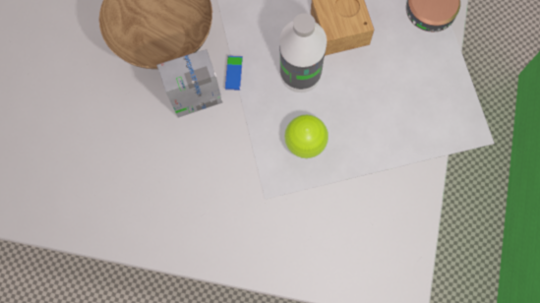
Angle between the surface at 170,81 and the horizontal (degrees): 0
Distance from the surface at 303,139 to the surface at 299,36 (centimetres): 15.2
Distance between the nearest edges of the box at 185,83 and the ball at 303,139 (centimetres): 11.3
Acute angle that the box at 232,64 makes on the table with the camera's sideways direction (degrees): 87
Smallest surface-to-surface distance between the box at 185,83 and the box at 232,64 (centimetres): 1.0
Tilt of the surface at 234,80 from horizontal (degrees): 1
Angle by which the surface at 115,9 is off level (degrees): 61
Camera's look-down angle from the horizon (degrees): 75
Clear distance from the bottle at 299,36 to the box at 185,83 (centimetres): 10.0
